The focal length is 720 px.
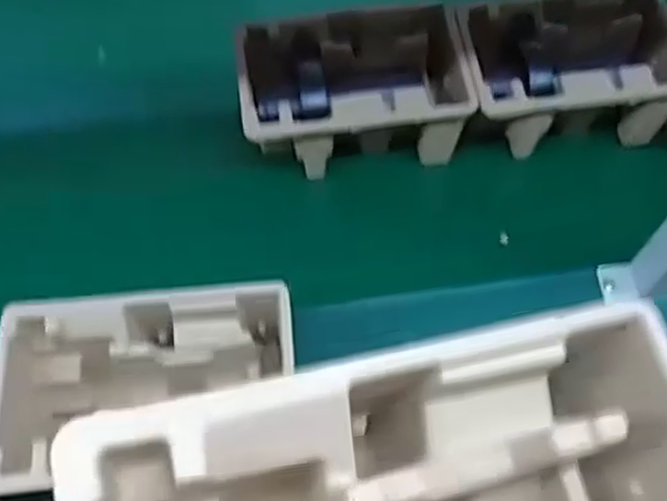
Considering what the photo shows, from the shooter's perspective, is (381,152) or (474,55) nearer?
(474,55)

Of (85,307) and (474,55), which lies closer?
(85,307)

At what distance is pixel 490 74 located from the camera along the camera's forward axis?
2.418 feet

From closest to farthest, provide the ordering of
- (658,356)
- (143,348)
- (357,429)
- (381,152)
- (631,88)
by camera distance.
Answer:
(658,356) < (357,429) < (143,348) < (631,88) < (381,152)

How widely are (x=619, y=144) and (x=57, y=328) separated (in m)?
0.612

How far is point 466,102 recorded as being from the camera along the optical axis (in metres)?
0.697

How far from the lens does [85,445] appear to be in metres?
0.223

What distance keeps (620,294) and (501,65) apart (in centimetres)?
26.1

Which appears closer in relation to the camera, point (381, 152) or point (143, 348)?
point (143, 348)

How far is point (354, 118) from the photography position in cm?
69.3

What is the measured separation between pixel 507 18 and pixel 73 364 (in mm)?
538

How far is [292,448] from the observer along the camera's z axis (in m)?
0.243

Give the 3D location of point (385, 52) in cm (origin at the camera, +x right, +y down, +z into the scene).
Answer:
(5.4, -20.6, 74.9)

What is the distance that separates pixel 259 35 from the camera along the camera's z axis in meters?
0.728

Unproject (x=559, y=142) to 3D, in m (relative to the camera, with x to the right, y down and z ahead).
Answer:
(0.257, -0.123, 0.809)

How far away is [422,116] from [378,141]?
0.097 meters

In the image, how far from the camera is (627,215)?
823 mm

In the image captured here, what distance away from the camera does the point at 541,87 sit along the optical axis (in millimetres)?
712

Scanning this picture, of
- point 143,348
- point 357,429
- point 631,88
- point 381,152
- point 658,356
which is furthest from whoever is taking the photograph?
point 381,152

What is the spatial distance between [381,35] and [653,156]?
0.335 m

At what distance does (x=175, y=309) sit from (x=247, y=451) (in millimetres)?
375

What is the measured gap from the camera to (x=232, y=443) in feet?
0.775

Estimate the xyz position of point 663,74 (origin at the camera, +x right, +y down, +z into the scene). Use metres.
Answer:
(0.349, -0.186, 0.748)
